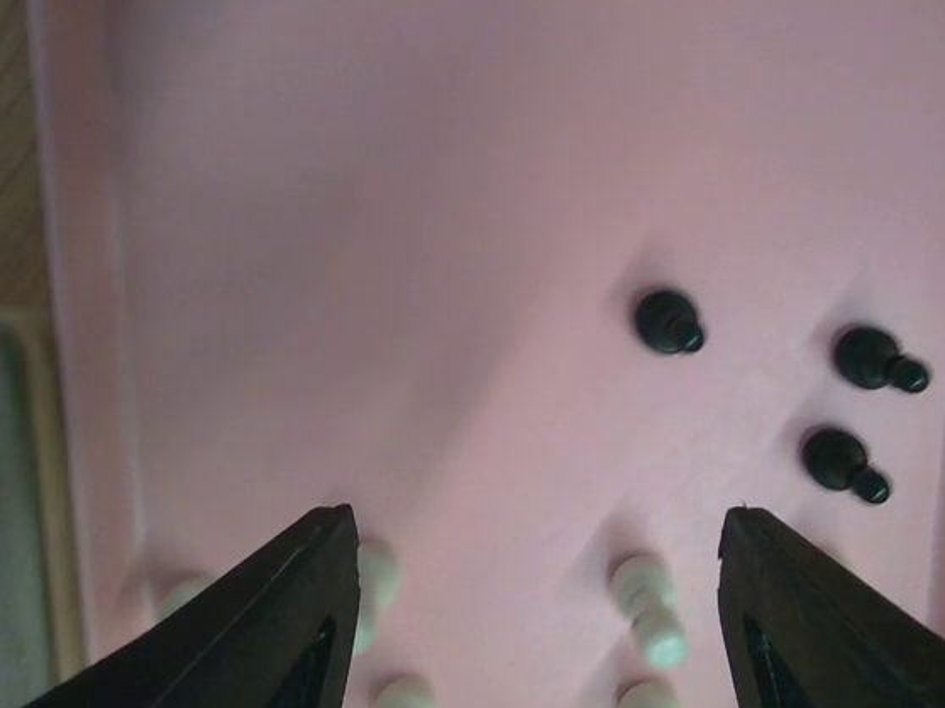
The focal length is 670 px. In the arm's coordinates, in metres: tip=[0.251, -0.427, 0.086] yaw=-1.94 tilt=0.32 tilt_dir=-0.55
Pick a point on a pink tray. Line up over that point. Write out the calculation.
Pink tray: pixel (378, 158)
Going straight down, the gripper lands at: (524, 416)
Error right in the picture ≈ -0.034 m
Error up in the picture ≈ 0.062 m
Picture right, in the arm's axes = (cos(yaw), sin(yaw)) = (cos(-1.94), sin(-1.94)) = (-0.361, -0.933)
Picture up, in the arm's axes = (-sin(yaw), cos(yaw)) = (0.933, -0.361)
Move = error right · picture right + error up · picture up = -0.034 · (-0.361, -0.933) + 0.062 · (0.933, -0.361) = (0.070, 0.009) m
New position = tip + move = (0.251, -0.427) + (0.070, 0.009) = (0.321, -0.418) m
Length of the move = √(0.070² + 0.009²) = 0.071 m
Lined up before the move (within 0.02 m)? 0.071 ≥ 0.02, so no
